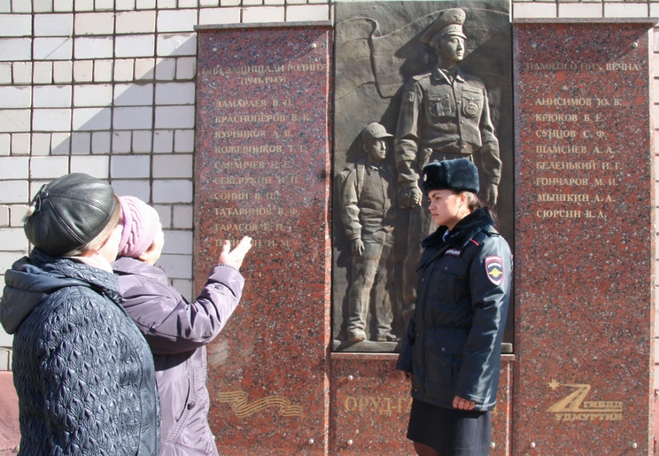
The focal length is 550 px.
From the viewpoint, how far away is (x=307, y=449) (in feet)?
12.2

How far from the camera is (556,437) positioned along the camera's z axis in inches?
142

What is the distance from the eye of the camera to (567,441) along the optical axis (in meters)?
3.59

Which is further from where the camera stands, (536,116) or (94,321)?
(536,116)

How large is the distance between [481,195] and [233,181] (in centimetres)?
170

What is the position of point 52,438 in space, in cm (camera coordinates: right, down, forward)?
(-63, 48, 126)

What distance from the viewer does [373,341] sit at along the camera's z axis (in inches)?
148

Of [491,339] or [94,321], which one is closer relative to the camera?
[94,321]

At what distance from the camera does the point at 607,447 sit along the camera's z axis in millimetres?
3592

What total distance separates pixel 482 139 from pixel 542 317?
1239 millimetres

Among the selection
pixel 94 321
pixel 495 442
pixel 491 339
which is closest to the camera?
pixel 94 321

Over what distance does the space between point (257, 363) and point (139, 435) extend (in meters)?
2.40

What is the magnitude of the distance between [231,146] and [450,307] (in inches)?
83.9

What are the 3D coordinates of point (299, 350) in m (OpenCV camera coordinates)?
(-0.20, 0.83, 3.73)

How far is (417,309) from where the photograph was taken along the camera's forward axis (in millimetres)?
2482

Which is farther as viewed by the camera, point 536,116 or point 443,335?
point 536,116

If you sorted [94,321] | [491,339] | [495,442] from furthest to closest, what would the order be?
1. [495,442]
2. [491,339]
3. [94,321]

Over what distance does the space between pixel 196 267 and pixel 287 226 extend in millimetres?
706

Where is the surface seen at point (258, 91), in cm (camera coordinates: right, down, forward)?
(-50, -95, 388)

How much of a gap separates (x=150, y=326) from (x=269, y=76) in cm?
251

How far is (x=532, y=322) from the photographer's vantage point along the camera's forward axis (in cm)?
362

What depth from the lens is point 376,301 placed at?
12.4 feet

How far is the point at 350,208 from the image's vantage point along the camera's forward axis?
376 cm
